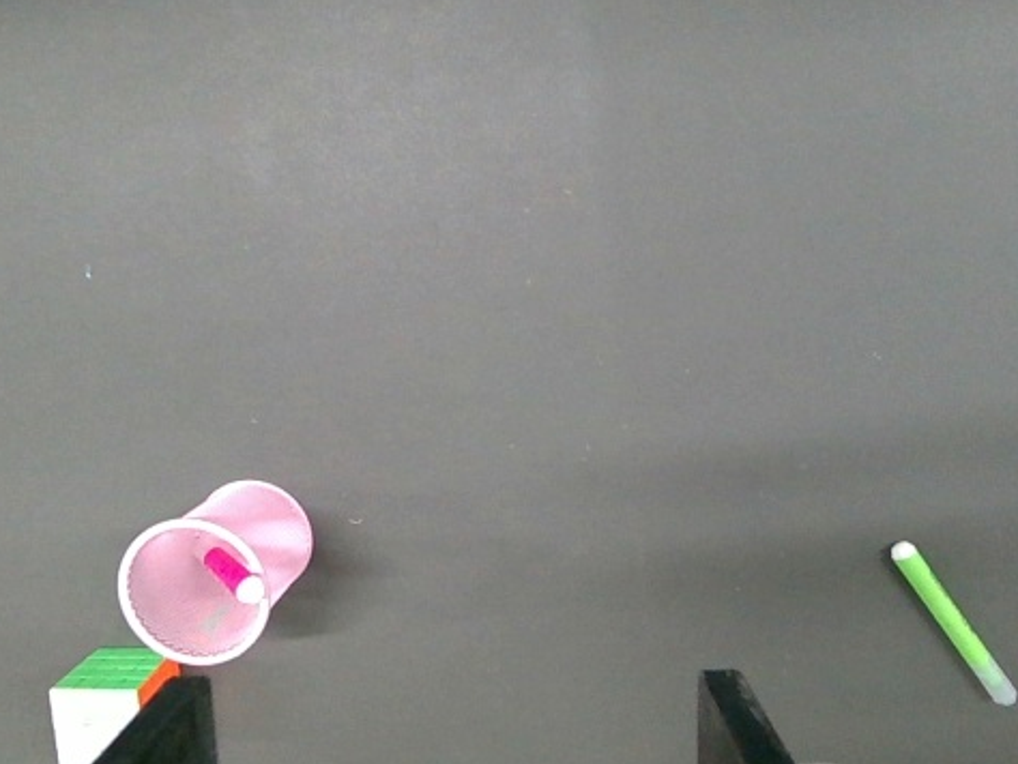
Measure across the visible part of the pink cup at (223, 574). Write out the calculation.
Actual size ≈ 12.6 cm
Edge pixels: (132, 627), (310, 524)
Size in pixels = √((310 - 132)² + (627 - 524)²) = 206 px
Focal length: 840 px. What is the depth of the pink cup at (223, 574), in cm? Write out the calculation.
Distance = focal length · actual size / size in pixels = 840 · 12.6 / 206 = 51.4 cm
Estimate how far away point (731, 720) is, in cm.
12.9
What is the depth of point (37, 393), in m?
0.567
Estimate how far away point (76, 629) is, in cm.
59.9
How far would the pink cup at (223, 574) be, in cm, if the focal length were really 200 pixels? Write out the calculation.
Distance = focal length · actual size / size in pixels = 200 · 12.6 / 206 = 12.2 cm
